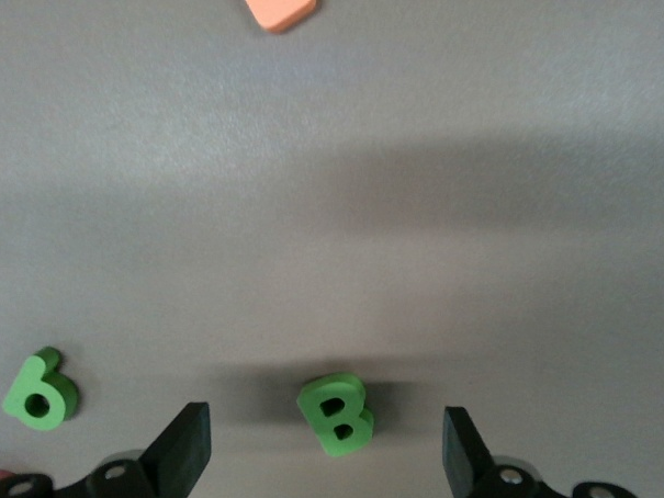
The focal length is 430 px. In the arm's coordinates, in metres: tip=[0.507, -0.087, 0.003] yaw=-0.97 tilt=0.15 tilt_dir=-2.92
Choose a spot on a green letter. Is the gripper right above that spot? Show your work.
Green letter: at (332, 400)
Spot straight below the gripper: (327, 423)
Gap right in the picture ≈ 0.001 m
Gap up in the picture ≈ 0.007 m
Picture right, in the arm's axes = (cos(yaw), sin(yaw)) = (cos(-0.97), sin(-0.97)) = (0.565, -0.825)
Picture up, in the arm's axes = (-sin(yaw), cos(yaw)) = (0.825, 0.565)
Move = gap right × picture right + gap up × picture up = 0.001 × (0.565, -0.825) + 0.007 × (0.825, 0.565) = (0.006, 0.003) m
New position = tip + move = (0.507, -0.087) + (0.006, 0.003) = (0.513, -0.084) m
Distance to move = √(0.006² + 0.003²) = 0.007 m
Lined up (within 0.02 m)? 0.007 < 0.02, so yes
